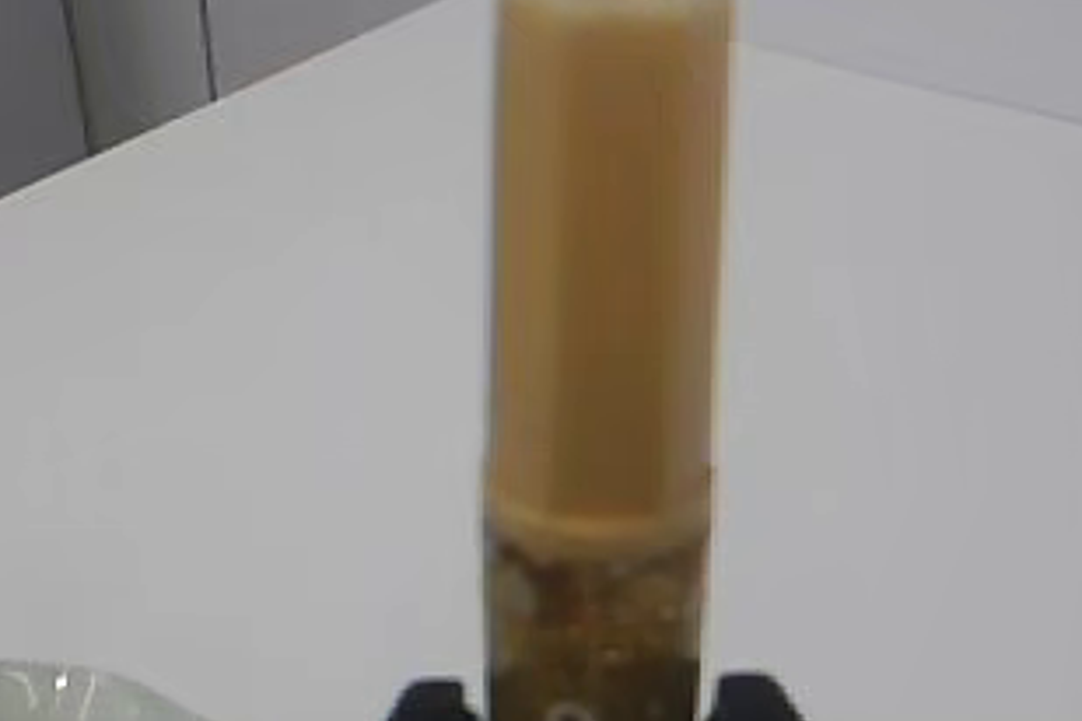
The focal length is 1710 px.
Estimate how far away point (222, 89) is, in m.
1.240
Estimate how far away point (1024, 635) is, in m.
0.532
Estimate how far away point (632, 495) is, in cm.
9.7
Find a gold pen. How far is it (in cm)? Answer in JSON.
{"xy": [614, 33], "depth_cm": 8.6}
